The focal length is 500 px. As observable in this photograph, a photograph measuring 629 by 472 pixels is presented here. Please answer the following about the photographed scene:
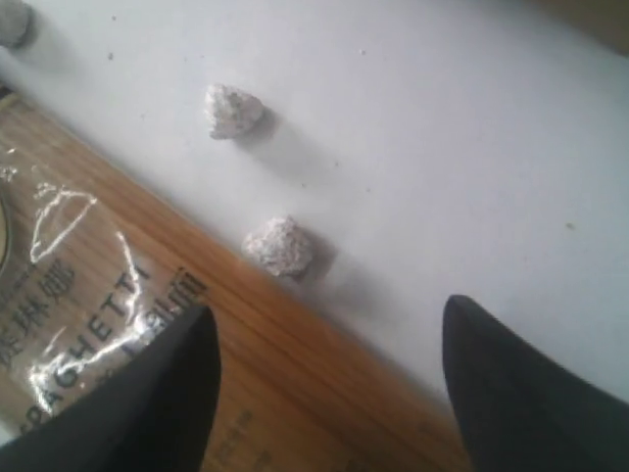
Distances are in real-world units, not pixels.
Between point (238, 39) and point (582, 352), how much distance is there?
14.7 cm

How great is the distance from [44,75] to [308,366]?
14.3 cm

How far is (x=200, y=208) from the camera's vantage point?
17.2 cm

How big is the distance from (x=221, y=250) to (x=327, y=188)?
0.040 metres

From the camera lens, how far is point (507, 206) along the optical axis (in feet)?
0.496

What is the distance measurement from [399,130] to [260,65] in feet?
0.174

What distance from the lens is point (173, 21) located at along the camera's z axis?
17.8 centimetres

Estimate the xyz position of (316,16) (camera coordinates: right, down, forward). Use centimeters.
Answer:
(0.1, -7.4, 16.8)

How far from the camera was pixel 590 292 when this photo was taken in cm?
14.5

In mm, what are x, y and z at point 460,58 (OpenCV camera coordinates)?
(46, -55, 156)

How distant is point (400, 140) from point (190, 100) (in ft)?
0.245

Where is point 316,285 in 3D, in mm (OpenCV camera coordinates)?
(0, 16, 163)

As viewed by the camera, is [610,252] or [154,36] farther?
[154,36]

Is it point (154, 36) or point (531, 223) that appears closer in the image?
point (531, 223)

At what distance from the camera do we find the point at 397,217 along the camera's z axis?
159mm

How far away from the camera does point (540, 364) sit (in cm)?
8.7

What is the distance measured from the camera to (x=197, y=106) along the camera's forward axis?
175 mm

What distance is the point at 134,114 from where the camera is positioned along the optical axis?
17.9 cm

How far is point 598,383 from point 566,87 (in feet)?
0.282

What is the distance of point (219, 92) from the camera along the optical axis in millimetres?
163
